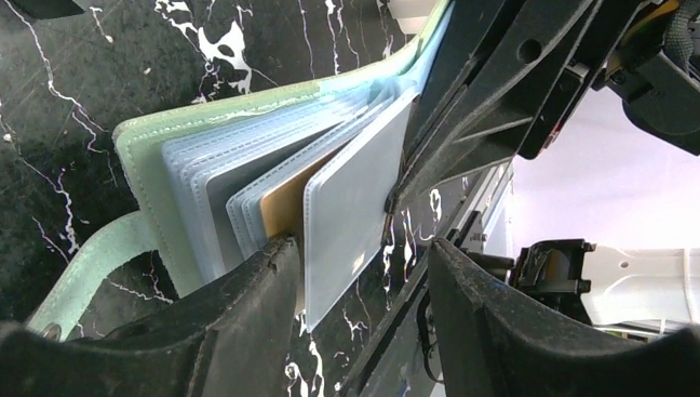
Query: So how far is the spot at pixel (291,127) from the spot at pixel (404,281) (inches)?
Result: 12.3 inches.
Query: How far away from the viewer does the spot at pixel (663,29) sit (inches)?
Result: 8.8 inches.
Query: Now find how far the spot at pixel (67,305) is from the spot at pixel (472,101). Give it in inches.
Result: 6.3 inches.
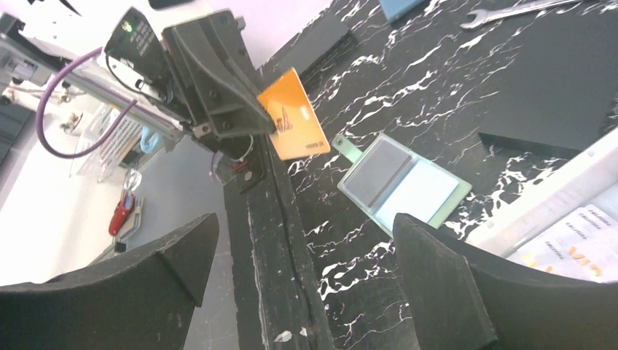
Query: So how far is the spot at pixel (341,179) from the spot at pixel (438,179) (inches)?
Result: 5.6 inches.
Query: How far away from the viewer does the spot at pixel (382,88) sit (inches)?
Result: 20.0 inches.
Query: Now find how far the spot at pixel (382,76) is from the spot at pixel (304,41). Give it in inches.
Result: 9.4 inches.
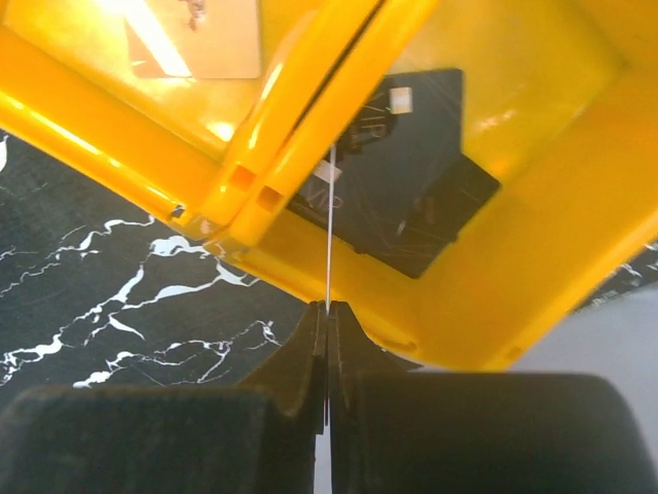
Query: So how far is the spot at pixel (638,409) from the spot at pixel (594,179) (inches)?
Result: 5.5 inches.
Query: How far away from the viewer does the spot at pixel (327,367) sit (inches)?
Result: 3.5 inches.
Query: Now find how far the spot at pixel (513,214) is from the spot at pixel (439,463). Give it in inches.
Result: 7.7 inches.
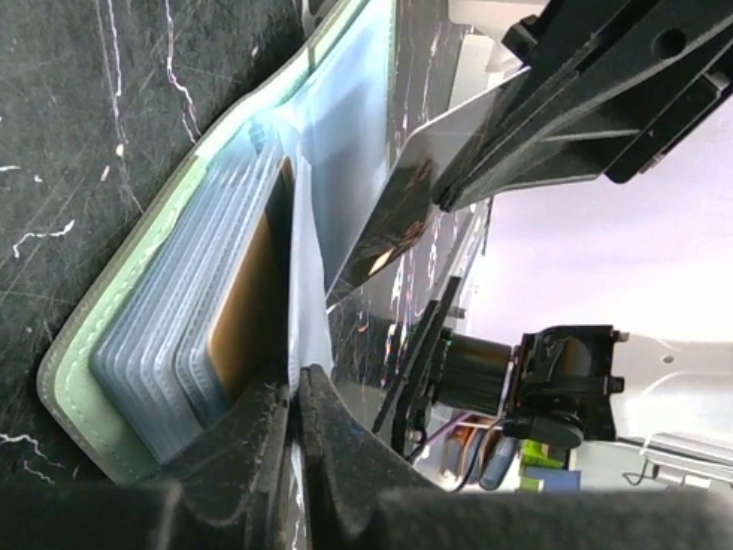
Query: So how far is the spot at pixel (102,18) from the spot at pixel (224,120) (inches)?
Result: 1.6 inches.
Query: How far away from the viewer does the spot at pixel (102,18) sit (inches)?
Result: 3.9 inches.
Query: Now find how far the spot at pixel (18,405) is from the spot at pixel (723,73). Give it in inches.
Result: 9.5 inches.
